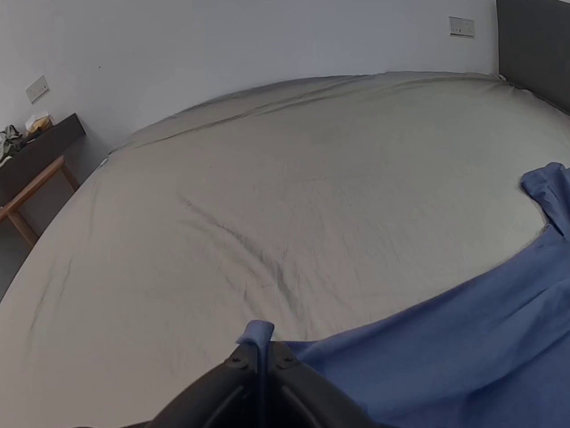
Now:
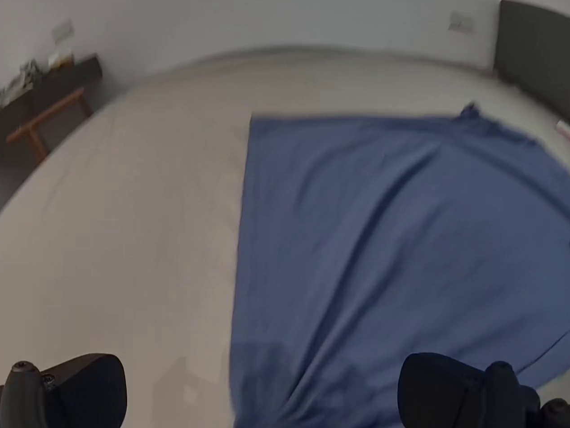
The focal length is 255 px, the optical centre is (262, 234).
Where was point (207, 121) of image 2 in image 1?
[203, 220]
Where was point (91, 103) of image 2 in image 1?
[76, 172]
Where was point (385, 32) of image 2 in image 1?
[385, 52]
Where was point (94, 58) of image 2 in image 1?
[74, 118]
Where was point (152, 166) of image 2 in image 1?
[140, 309]
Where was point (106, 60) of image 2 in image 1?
[87, 120]
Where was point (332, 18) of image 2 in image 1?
[326, 44]
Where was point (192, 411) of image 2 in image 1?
out of view
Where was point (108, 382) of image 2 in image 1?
on the gripper
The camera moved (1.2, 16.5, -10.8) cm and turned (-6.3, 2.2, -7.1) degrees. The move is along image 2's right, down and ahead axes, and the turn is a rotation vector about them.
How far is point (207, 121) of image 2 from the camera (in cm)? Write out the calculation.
Same point in image 1: (203, 220)
Lens distortion: too large to triangulate
Estimated depth: about 51.3 cm
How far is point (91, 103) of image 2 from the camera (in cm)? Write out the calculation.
Same point in image 1: (76, 172)
Lens distortion: too large to triangulate
Estimated depth: about 124.9 cm
